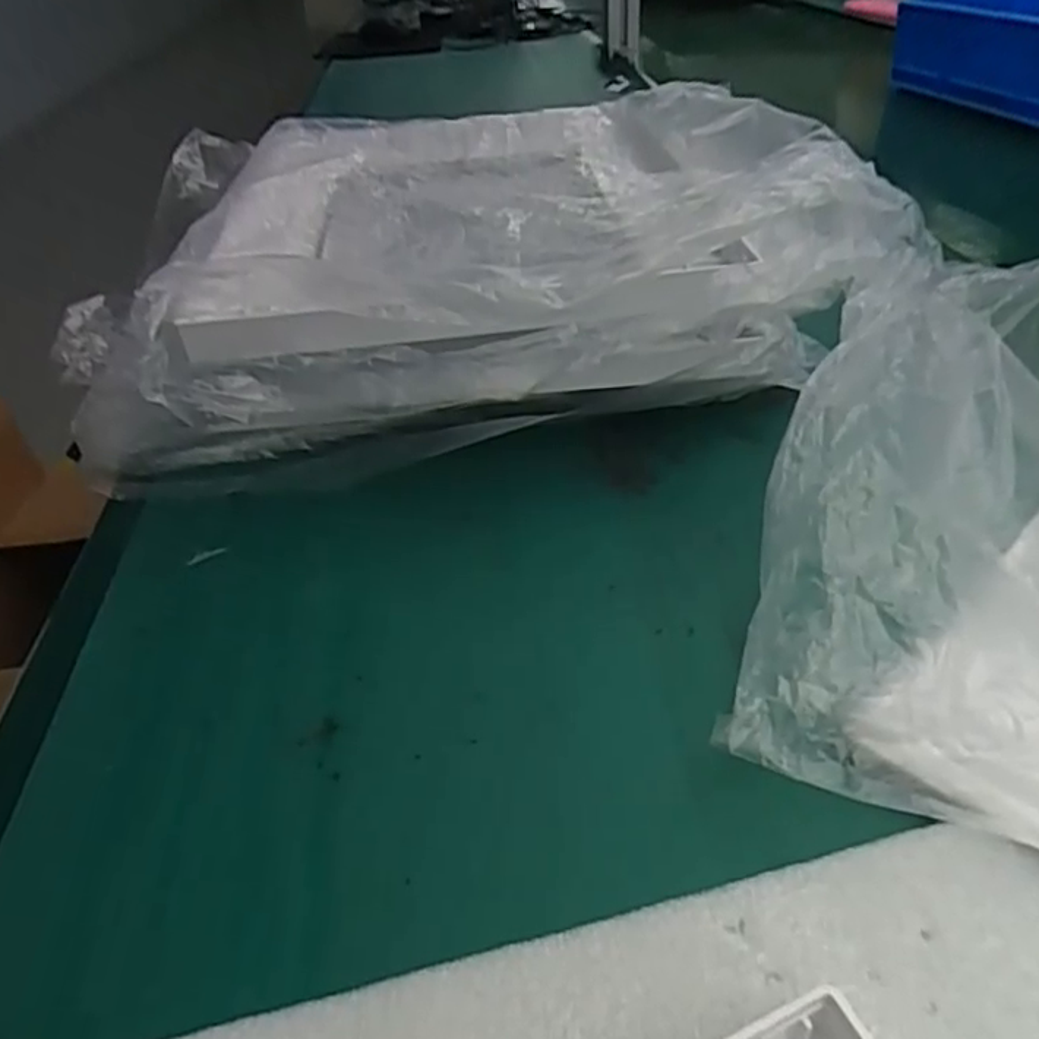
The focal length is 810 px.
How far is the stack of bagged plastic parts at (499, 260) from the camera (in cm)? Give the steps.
Edge pixels: (56, 357), (909, 195)
Actual size ~ 48.8 cm
Size in the image = sqrt((909 - 56)**2 + (357 - 195)**2) = 868 px
Depth = focal length * actual size / size in the image = 810 * 48.8 / 868 = 45.5 cm
